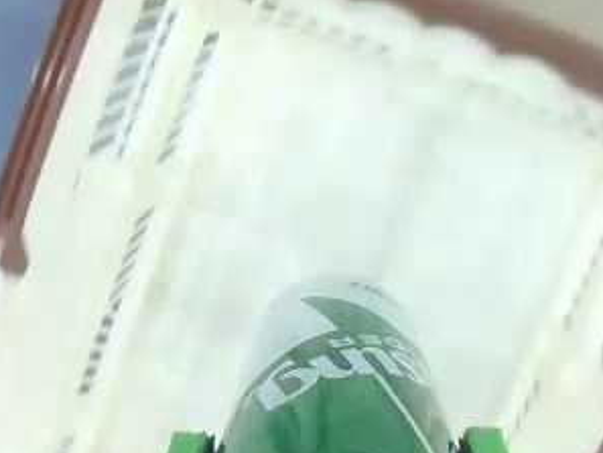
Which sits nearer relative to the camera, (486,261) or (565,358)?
(565,358)

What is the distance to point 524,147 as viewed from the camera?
1.371 ft

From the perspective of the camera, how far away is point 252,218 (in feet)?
1.477

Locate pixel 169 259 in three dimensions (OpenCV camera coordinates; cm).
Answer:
(-8.3, 2.0, 45.8)

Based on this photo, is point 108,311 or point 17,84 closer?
point 108,311

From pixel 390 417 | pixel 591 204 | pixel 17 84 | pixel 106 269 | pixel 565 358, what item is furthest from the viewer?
pixel 17 84

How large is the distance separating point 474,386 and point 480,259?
7.8 cm

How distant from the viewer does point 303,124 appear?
1.449 ft

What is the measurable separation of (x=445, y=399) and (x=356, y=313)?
0.911ft

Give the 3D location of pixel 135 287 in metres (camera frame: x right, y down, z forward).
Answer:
(-0.100, 0.036, 0.433)

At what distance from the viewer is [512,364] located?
1.396ft

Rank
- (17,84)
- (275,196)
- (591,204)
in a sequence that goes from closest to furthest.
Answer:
1. (591,204)
2. (275,196)
3. (17,84)

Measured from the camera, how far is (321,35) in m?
0.428

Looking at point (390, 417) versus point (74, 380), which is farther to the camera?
point (74, 380)

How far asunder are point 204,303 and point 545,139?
231 mm

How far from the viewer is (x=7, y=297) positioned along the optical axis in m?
0.281

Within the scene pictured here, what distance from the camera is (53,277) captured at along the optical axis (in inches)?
12.45

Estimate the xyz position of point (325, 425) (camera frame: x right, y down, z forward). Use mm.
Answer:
(4, 33, 119)

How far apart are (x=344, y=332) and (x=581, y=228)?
0.296 m

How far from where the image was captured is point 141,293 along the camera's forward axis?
45.1 cm

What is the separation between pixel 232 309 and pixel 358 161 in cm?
12.0

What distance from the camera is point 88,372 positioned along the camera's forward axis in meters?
0.411
